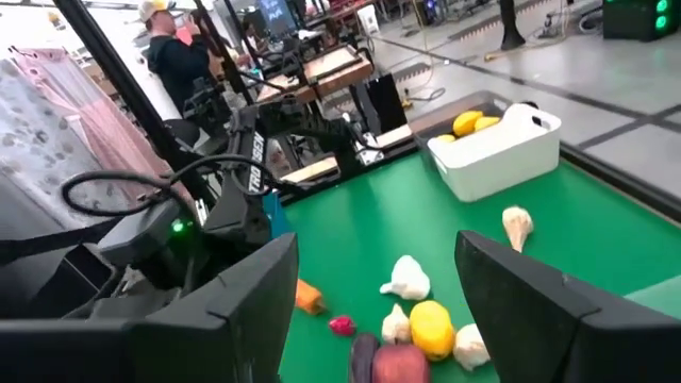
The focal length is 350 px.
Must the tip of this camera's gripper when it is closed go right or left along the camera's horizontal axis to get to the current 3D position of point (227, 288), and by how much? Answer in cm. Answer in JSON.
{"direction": "left", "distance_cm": 3.3}

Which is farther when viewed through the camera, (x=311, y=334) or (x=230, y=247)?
(x=311, y=334)

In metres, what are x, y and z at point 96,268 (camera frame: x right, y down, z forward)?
(-1.906, 0.620, 2.686)

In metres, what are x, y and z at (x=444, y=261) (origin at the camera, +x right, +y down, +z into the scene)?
(0.159, 0.108, 0.521)

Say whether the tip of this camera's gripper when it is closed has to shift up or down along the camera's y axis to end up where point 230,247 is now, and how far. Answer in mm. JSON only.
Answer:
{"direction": "down", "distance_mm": 40}

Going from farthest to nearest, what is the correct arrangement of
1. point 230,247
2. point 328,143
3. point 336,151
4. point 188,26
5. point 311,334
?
point 188,26, point 336,151, point 328,143, point 311,334, point 230,247

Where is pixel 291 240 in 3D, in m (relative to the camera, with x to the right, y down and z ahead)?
(-0.014, 0.015, 0.099)

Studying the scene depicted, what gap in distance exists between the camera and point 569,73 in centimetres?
276.4

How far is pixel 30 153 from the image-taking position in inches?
97.32

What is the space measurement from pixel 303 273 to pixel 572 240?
42.2 cm

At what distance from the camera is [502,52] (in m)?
3.87

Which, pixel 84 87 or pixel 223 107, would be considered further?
pixel 84 87

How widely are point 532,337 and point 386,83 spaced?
276.4cm

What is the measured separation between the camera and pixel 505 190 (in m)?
0.60

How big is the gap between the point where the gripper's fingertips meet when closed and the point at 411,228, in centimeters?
52.3

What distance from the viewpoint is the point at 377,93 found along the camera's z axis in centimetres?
264.3

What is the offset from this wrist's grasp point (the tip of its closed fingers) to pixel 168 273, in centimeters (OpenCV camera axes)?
(-15.2, 5.1, 17.5)

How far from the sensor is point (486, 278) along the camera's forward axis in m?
0.09

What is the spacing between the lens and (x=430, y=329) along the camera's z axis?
0.39m

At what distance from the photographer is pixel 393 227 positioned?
0.64 m

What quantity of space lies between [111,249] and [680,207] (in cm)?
61.6

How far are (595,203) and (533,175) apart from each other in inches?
4.39

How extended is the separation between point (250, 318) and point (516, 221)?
49.6 centimetres

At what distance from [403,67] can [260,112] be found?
467.1 centimetres

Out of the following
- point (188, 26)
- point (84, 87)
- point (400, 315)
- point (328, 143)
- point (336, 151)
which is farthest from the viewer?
point (84, 87)

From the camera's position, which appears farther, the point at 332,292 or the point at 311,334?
the point at 332,292

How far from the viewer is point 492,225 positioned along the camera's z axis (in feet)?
1.79
